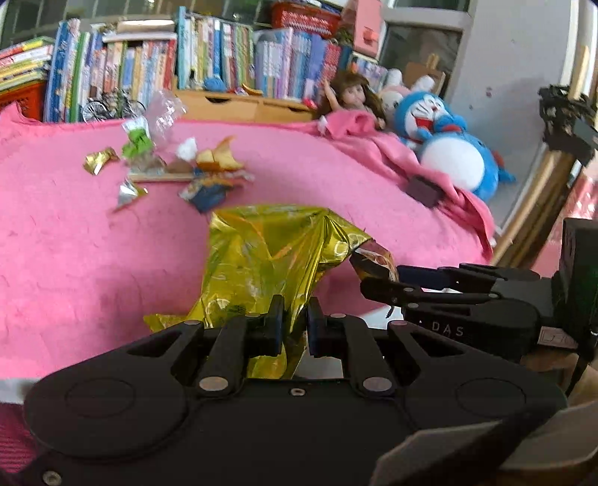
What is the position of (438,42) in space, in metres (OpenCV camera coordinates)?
(0.477, -0.652, 0.687)

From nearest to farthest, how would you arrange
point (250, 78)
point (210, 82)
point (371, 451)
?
point (371, 451), point (210, 82), point (250, 78)

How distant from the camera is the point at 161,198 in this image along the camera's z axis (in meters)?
0.32

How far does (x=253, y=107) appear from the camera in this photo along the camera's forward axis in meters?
0.73

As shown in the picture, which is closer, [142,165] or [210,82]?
[142,165]

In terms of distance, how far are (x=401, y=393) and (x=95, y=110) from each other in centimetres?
79.1

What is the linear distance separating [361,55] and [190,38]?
1.752ft

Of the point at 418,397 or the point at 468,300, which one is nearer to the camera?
the point at 418,397

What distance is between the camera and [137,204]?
0.29 metres

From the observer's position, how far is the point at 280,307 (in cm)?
11.8

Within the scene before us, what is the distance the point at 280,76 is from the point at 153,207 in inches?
24.31

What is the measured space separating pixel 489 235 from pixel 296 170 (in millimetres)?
387

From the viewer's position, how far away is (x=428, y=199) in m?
0.49

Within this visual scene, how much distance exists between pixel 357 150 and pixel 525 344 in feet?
1.96

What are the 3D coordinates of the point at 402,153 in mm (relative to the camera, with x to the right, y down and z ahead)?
(236, -183, 578)

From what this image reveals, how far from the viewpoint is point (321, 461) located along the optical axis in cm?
3.7

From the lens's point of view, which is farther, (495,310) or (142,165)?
(142,165)

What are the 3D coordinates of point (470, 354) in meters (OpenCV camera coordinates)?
(0.049, 0.034, 0.063)

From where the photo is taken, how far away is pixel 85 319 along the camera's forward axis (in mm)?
164

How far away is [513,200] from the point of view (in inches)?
21.02

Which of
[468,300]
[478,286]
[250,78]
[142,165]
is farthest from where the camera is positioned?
[250,78]

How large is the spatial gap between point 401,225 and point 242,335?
0.38 m

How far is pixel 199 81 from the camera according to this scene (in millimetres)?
654
